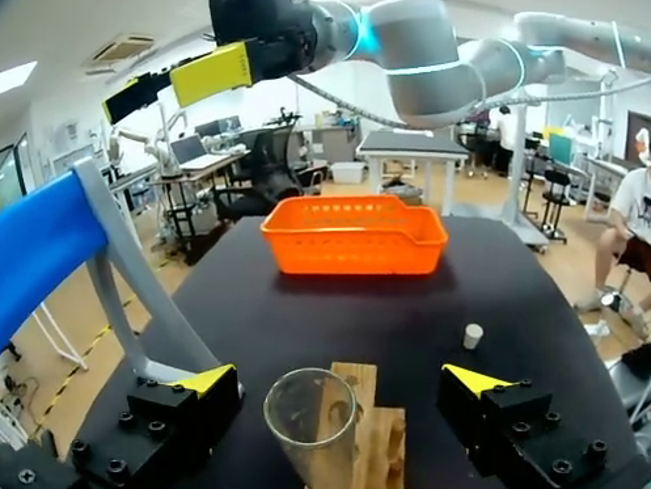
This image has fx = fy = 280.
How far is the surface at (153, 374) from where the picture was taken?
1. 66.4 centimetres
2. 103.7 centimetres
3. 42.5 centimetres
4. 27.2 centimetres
4.

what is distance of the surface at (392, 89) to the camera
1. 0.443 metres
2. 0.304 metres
2.

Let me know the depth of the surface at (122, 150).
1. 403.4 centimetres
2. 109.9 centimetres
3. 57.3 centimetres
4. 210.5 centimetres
4.

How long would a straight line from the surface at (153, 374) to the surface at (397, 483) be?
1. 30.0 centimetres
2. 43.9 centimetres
1.

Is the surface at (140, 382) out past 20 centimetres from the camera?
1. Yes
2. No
1.

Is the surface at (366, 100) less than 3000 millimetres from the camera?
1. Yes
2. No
2.

